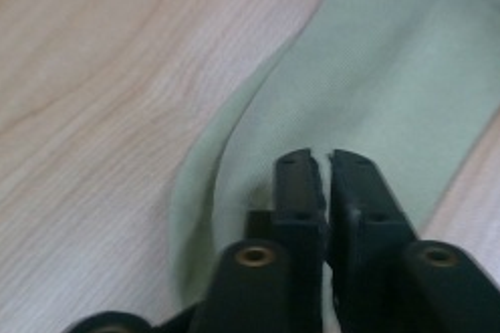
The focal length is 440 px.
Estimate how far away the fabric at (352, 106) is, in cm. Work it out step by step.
Real size ~ 7.8 cm
Endpoints: (285, 47), (444, 187)
Size in pixels = sqrt((444 - 285)**2 + (187 - 47)**2) = 212 px
Depth = focal length * real size / size in pixels = 440 * 7.8 / 212 = 16.2 cm
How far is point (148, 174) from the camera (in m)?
0.156
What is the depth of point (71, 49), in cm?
17.3
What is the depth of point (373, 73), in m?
0.161
